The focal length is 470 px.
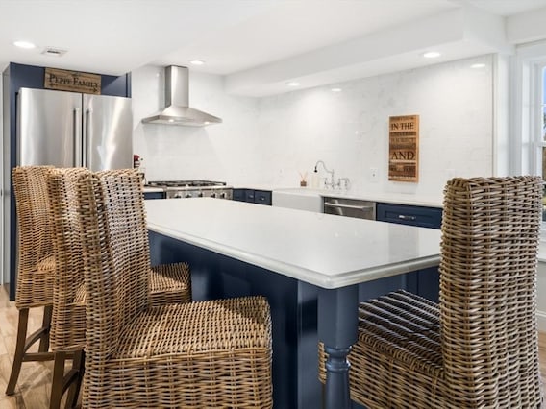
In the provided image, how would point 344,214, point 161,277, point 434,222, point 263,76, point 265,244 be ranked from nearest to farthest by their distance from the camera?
1. point 265,244
2. point 161,277
3. point 434,222
4. point 344,214
5. point 263,76

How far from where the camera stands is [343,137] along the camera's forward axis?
534 centimetres

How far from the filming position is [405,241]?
1.68 m

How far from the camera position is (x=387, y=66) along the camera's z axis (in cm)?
440

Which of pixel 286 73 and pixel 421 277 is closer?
pixel 421 277

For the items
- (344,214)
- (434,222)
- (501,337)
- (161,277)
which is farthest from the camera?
(344,214)

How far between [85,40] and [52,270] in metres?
1.99

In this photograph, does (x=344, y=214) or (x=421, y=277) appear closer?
(x=421, y=277)

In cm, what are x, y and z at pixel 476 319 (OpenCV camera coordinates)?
(49, 28, 113)

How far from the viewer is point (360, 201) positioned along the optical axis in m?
4.34

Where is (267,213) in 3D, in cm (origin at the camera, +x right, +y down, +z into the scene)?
(-3, 5, 261)

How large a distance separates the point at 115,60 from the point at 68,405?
2.97 meters

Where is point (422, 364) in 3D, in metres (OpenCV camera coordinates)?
(0.39, 0.42, 1.23)

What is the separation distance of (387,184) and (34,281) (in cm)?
349

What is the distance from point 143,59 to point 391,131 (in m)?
2.46

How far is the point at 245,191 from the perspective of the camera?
577 cm

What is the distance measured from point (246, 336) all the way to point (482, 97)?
11.3 feet

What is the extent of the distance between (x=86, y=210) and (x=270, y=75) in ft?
14.5

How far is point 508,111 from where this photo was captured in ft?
12.8

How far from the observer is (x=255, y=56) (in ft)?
16.7

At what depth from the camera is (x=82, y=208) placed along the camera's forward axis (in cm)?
130

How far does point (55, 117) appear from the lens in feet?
14.4
